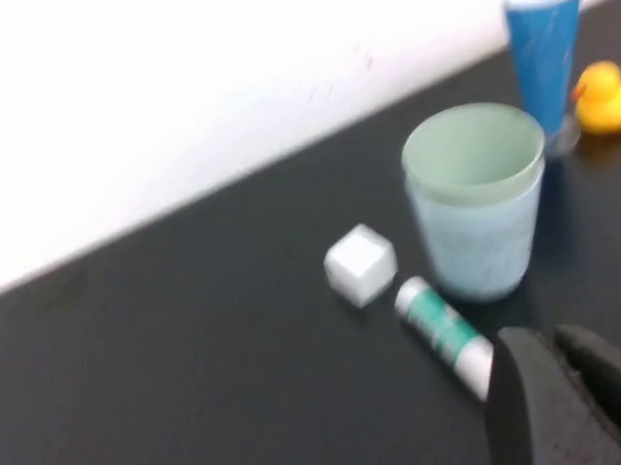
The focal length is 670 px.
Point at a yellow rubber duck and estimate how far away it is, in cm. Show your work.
Pixel: (607, 99)
Endpoints: (605, 61), (605, 133)
Size in pixels = 133 − 61 = 72 px
Real size ≈ 5.8 cm
Depth = focal length × real size ÷ size in pixels = 670 × 5.8 ÷ 72 = 54.0 cm
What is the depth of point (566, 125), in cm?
56.1
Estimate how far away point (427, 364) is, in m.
0.42
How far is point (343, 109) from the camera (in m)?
0.66
